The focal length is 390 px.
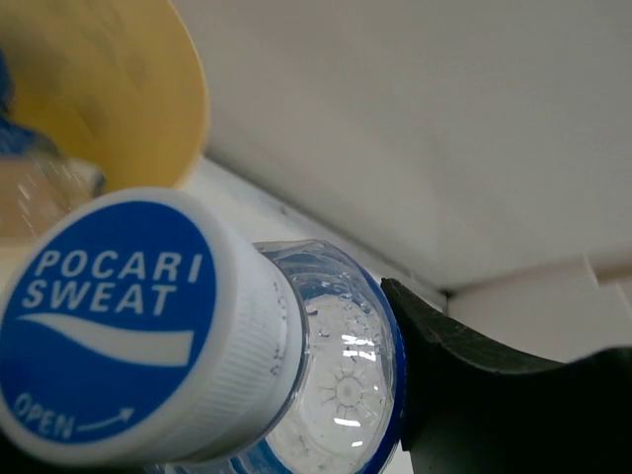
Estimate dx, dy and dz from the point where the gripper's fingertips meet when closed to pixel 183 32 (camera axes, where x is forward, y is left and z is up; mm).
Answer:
(126, 92, 168)

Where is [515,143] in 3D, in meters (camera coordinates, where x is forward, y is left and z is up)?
(0.537, -0.276, 0.138)

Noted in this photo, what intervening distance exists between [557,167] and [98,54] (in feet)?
1.98

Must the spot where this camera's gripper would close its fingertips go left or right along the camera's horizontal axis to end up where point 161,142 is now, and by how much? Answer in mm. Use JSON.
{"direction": "left", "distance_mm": 114}

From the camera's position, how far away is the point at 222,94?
493 millimetres

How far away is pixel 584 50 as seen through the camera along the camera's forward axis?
41.1 centimetres

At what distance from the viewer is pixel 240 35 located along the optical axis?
0.42 meters

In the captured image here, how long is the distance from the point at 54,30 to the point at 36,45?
0.03 meters

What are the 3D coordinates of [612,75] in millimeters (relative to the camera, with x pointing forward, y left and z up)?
(436, -335, 190)

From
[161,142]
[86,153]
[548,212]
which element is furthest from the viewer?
[548,212]

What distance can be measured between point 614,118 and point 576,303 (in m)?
0.48

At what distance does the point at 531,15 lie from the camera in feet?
1.25

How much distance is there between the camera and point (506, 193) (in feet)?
2.09

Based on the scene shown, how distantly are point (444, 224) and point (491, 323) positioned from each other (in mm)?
365

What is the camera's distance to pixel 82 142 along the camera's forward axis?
0.37 meters

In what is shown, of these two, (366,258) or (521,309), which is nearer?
(366,258)

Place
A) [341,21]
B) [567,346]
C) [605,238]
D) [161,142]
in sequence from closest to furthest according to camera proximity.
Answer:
[161,142] < [341,21] < [605,238] < [567,346]

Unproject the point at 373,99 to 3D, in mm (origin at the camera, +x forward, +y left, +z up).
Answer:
(486, -69, 181)

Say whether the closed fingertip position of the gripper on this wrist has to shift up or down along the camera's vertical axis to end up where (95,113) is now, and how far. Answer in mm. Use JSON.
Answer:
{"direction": "up", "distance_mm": 134}

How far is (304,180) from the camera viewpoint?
640 millimetres

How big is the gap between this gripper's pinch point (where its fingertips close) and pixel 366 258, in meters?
0.67

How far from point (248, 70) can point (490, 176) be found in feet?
1.30

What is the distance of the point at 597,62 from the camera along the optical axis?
0.42 m

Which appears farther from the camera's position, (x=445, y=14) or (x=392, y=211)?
(x=392, y=211)

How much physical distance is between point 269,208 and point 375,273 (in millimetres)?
297

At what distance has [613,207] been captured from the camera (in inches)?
25.93
